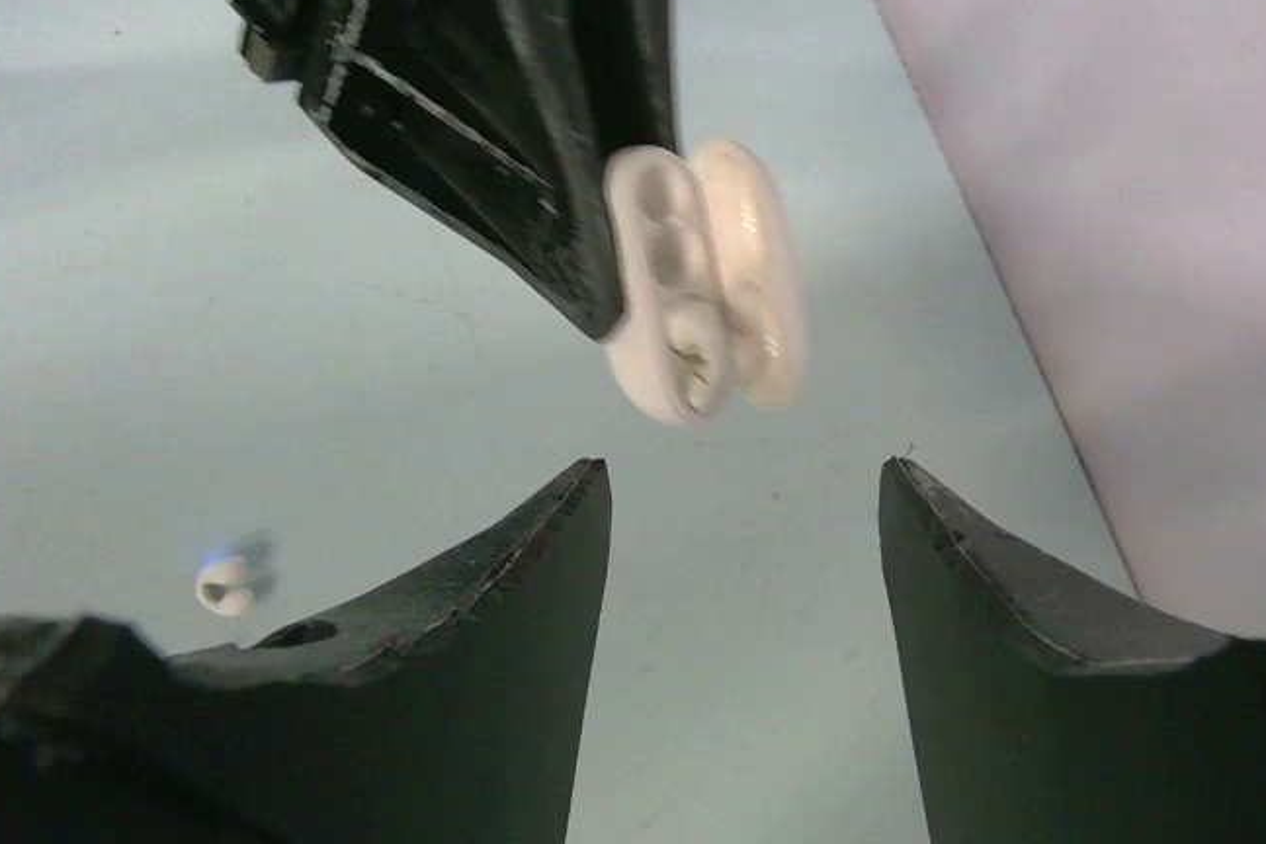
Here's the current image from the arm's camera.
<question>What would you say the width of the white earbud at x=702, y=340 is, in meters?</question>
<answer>Best guess: 0.04 meters.</answer>
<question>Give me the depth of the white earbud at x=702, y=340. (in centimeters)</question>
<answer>I'd estimate 19 centimeters.</answer>
